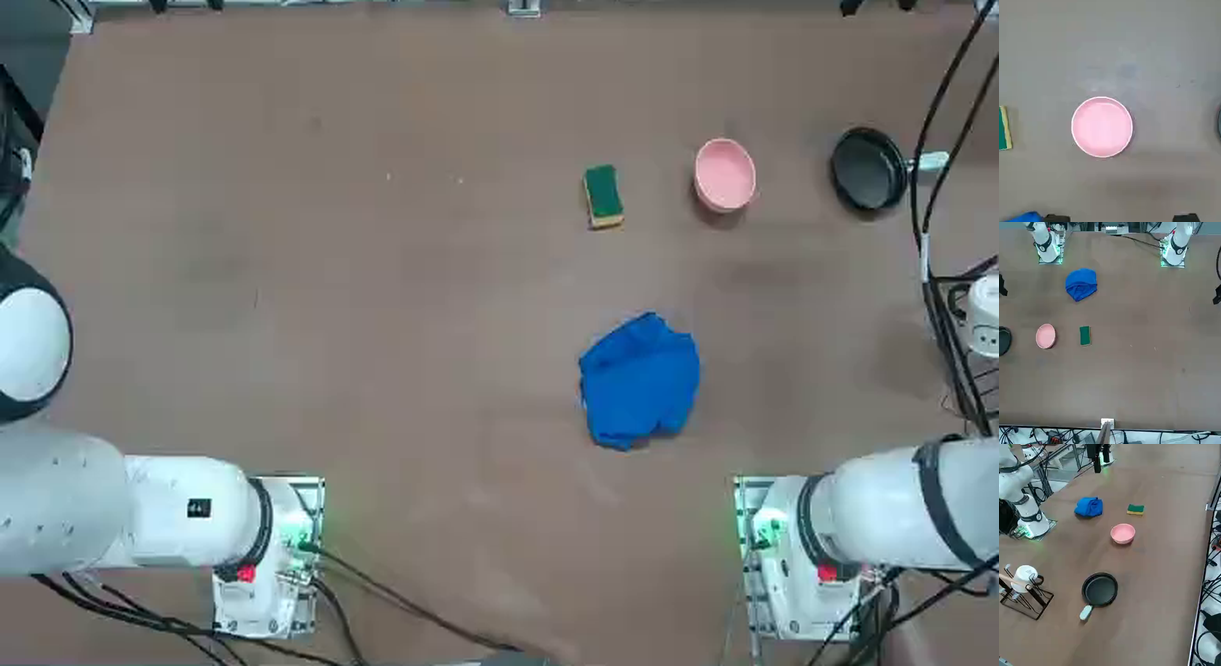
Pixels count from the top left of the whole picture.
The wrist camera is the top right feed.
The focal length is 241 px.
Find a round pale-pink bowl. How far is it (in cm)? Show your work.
Position in the image: (1102, 128)
Endpoints: (1102, 96), (1102, 157)
Size in the image = 157 - 96 = 61 px
Real size ~ 13.6 cm
Distance = focal length * real size / size in the image = 241 * 13.6 / 61 = 53.7 cm
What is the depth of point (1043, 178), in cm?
59.9
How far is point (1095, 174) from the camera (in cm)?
59.8
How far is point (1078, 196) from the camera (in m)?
0.607
